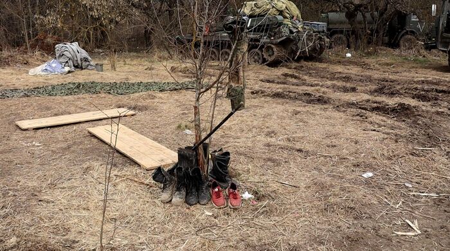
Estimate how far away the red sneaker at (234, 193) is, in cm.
321.1
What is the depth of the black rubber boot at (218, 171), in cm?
343.8
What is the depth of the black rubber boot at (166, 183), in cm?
332.0
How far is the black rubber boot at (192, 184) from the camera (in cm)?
322.1
